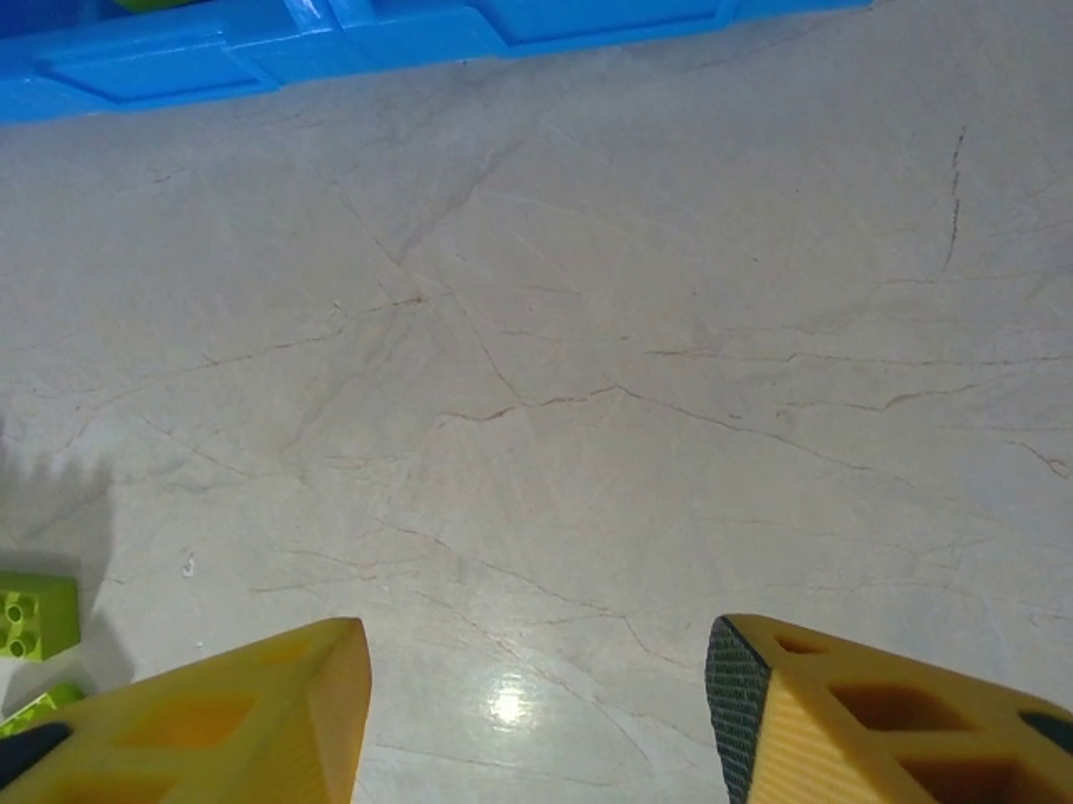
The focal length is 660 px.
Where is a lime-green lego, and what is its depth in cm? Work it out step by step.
Pixel: (39, 618)
Edges: (40, 575), (40, 660)
Apparent size = 660 − 575 = 85 px
True size ≈ 3.8 cm
Depth = focal length × true size / apparent size = 660 × 3.8 / 85 = 29.5 cm
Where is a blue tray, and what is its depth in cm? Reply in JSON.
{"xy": [76, 57], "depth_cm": 21.7}
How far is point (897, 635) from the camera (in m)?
0.23
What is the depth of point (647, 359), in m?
0.24
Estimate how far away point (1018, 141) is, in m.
0.20
